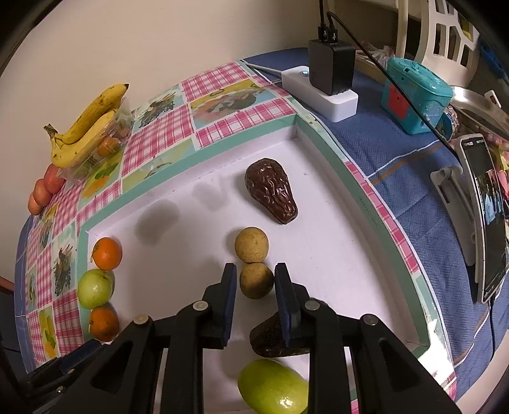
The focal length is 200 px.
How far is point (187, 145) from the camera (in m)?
0.219
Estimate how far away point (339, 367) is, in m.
0.044
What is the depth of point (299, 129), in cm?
17.9
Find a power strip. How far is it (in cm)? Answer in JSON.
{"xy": [330, 106], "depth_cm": 19.0}
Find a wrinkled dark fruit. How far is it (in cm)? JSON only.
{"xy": [270, 194], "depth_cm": 14.6}
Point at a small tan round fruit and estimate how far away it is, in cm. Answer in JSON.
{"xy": [256, 280], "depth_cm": 12.3}
